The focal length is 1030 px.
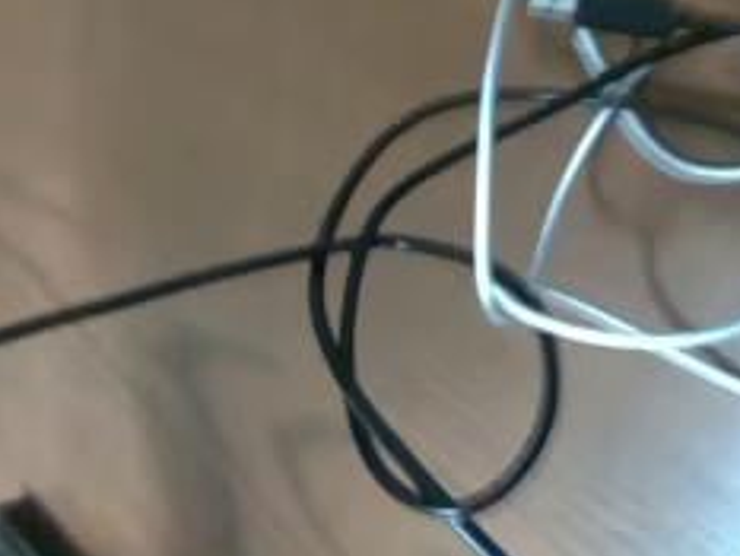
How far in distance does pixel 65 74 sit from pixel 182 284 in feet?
0.507

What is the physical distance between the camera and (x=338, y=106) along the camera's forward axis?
1.439ft

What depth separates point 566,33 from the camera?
1.125 ft

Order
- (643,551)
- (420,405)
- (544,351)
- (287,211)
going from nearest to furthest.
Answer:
(643,551) < (544,351) < (420,405) < (287,211)

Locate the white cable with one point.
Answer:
(678, 347)

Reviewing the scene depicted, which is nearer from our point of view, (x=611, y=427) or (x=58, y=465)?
(x=611, y=427)

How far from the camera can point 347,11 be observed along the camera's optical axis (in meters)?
0.427

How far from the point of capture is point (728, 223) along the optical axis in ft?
0.989

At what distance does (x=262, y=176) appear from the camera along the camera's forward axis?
0.483m

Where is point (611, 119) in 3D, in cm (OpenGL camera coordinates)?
(7.9, 5.2, -33.2)

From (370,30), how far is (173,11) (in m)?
0.144

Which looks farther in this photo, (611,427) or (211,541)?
(211,541)

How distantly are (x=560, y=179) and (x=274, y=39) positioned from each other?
6.74 inches

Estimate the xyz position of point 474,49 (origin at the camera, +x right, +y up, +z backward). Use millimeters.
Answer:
(39, 83, -376)

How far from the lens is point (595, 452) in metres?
0.351

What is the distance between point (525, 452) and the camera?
37.7 centimetres

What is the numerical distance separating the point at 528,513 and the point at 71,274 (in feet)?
1.155

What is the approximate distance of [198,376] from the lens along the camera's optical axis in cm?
54.4
